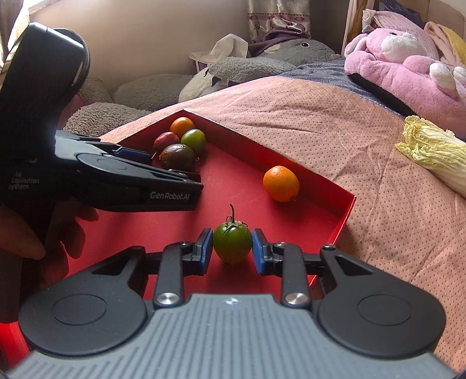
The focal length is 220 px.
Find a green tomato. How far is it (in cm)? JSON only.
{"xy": [232, 244], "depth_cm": 12.8}
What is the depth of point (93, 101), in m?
0.710
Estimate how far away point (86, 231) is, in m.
0.181
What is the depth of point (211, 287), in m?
0.154
